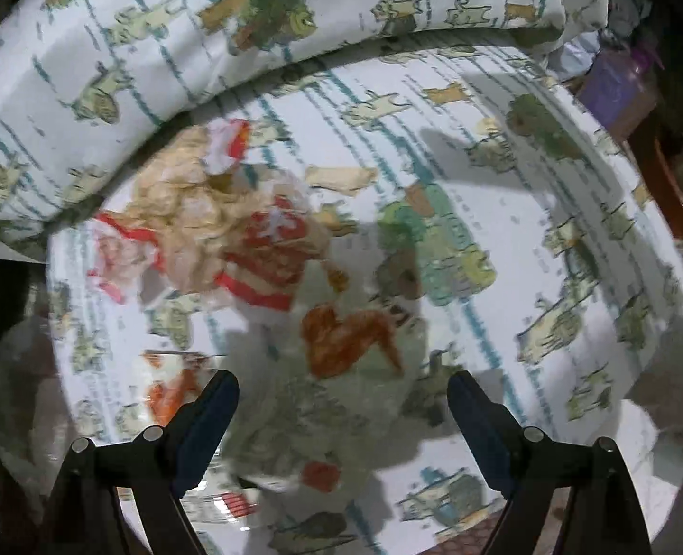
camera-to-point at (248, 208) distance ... 12.9 centimeters
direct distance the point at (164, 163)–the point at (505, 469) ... 17.2 centimeters
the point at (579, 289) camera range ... 14.0 centimeters
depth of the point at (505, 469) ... 5.7 centimeters
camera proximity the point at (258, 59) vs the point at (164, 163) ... the point at (164, 163)
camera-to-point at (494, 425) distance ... 7.1 centimeters
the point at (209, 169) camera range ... 10.8 centimeters
